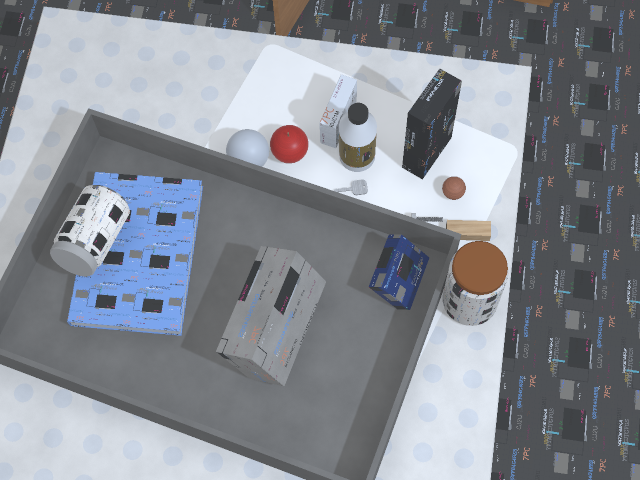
What's the range from the camera to the box near (399, 272) (meters)? Leave out the unit.
1.71
Check: the spot at pixel (232, 329) nearer than 3 m to camera? Write 1 for yes and 0 for no.
1
the depth at the spot at pixel (180, 291) (meters)? Leave out the unit.
1.74
How far apart, point to point, are the key near (355, 187) and the box near (399, 272) (meters)? Leave out the unit.
0.18
Estimate the distance between the camera and the spot at pixel (367, 316). [meters] Leave out the unit.
1.74
